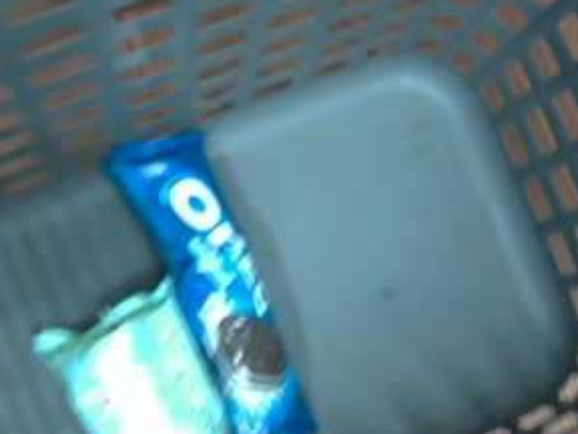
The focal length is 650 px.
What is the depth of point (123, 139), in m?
0.349
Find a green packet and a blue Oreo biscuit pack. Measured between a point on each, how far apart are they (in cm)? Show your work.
Green packet: at (129, 366), depth ≈ 35.3 cm
Blue Oreo biscuit pack: at (161, 169), depth ≈ 35.9 cm
Difference in the image plane ≈ 10.9 cm
Depth difference = 35.9 - 35.3 = 0.6 cm
Straight-line distance = sqrt(difference in the image plane^2 + depth difference^2) = sqrt(10.9^2 + 0.6^2) = 10.9 cm
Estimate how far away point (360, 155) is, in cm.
40.6
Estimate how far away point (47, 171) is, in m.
0.346
